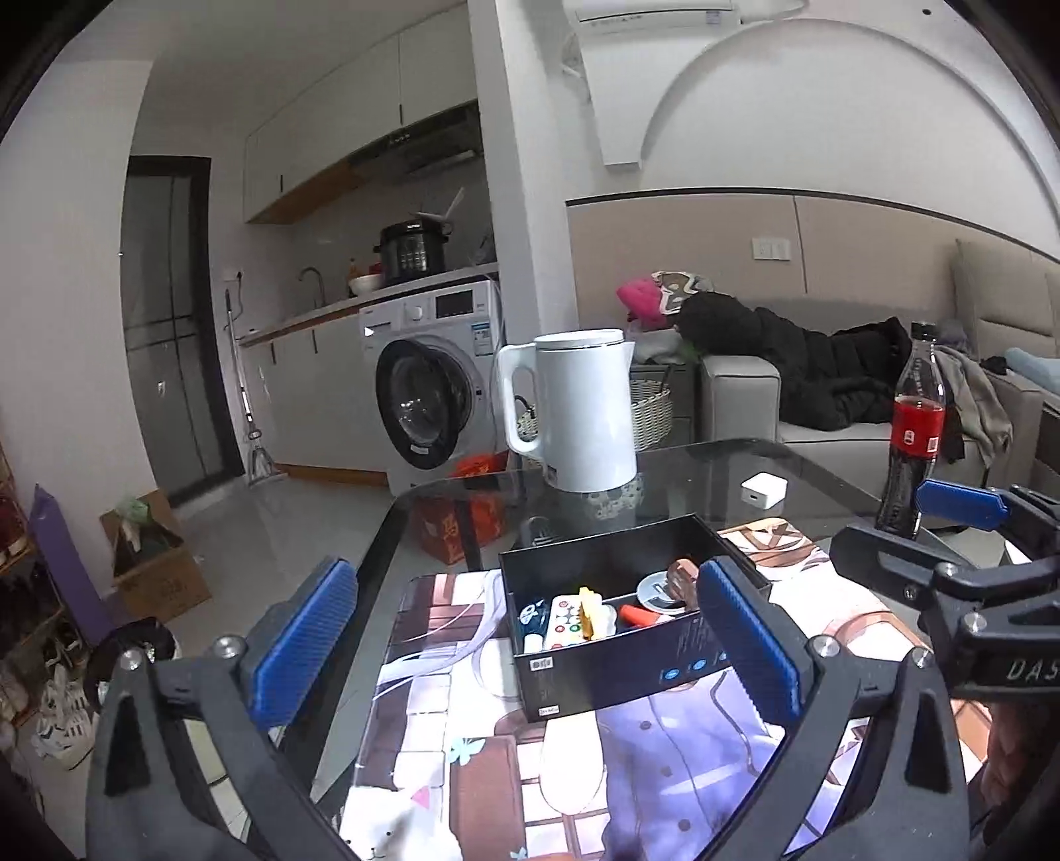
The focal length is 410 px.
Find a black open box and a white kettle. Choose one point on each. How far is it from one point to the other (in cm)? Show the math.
Black open box: pixel (623, 663), depth ≈ 22.3 cm
White kettle: pixel (583, 411), depth ≈ 55.6 cm
Offset in the image plane ≈ 18.0 cm
Depth offset = 55.6 - 22.3 = 33.3 cm
Distance = √(offset in the image plane² + depth offset²) = √(18.0² + 33.3²) = 37.9 cm
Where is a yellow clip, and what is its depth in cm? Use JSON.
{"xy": [591, 613], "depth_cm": 29.7}
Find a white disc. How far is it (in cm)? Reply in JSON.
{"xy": [653, 588], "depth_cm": 32.4}
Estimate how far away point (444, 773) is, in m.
0.188
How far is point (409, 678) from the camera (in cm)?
27.2
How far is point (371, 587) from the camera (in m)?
0.406
